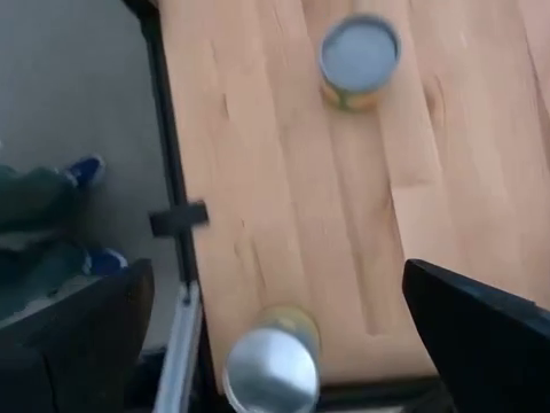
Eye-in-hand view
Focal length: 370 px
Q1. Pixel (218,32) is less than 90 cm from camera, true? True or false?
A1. true

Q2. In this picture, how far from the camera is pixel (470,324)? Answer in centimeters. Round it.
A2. I'd say 8 cm.

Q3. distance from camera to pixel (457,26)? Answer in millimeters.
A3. Around 351 mm.

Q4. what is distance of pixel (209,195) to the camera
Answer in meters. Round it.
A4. 0.37 m or so.

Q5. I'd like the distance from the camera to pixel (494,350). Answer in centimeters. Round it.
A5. I'd say 8 cm.

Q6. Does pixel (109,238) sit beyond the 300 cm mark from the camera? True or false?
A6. false

